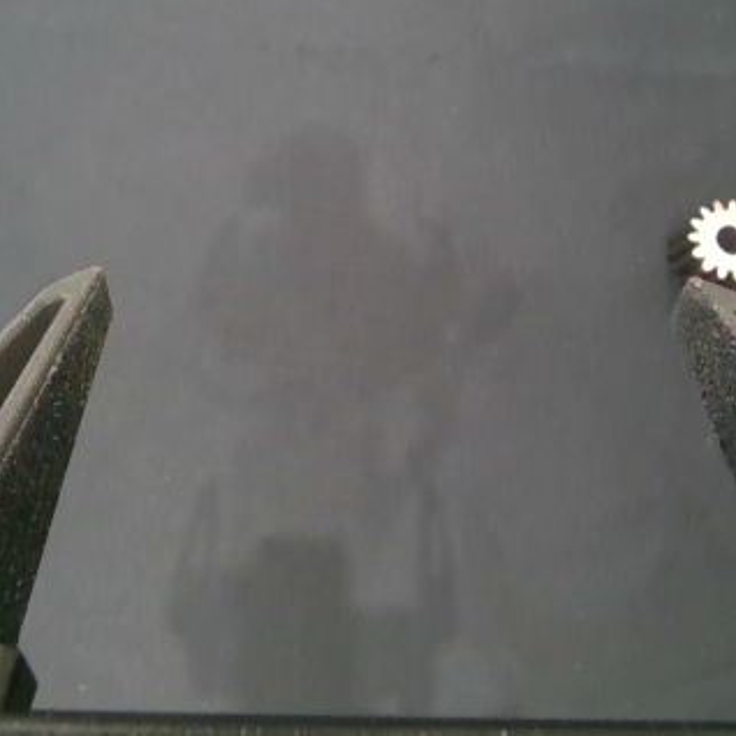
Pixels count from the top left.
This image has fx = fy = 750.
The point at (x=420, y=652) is 0.0 centimeters above the table.
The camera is 37.0 centimeters above the table.
